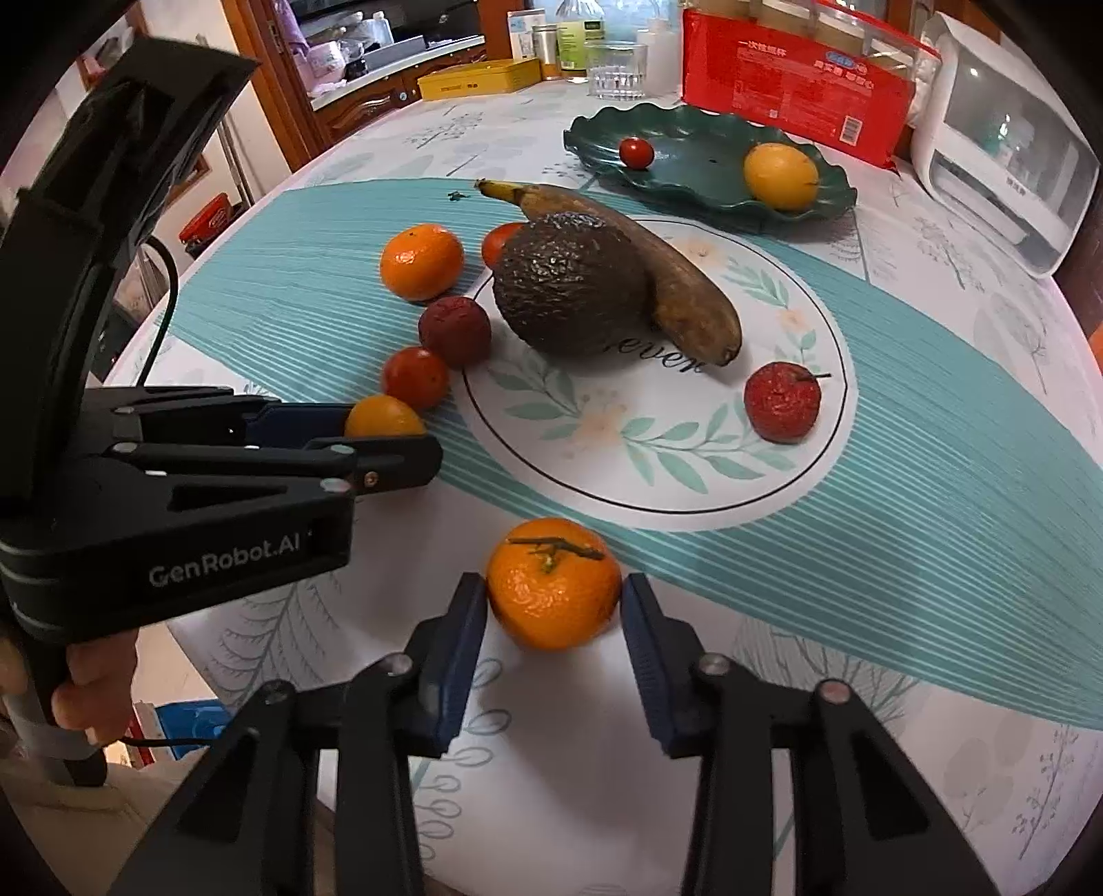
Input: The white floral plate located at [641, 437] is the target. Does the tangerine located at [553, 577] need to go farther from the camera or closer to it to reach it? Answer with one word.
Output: Farther
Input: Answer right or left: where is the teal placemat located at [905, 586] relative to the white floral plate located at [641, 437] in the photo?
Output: Right
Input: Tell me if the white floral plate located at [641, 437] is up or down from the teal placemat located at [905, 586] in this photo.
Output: Up
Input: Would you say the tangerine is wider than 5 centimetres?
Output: No
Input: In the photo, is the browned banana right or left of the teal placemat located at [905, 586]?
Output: Left
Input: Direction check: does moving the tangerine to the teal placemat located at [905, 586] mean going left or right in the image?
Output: Right
